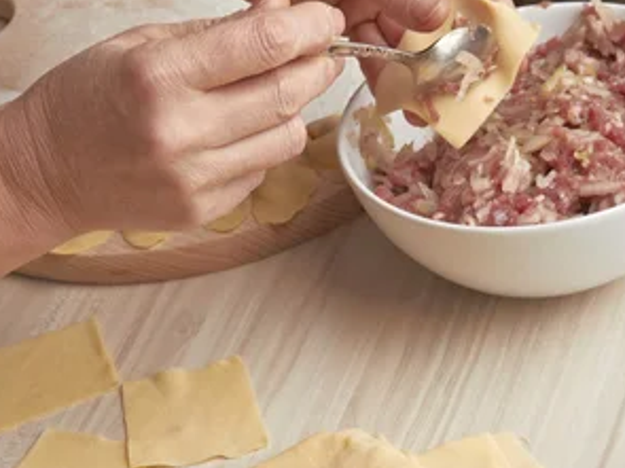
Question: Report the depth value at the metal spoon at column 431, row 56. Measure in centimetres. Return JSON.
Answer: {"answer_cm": 86.6}

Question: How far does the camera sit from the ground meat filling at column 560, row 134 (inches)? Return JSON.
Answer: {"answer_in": 34.0}

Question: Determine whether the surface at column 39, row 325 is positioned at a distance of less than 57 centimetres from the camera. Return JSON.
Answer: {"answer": false}

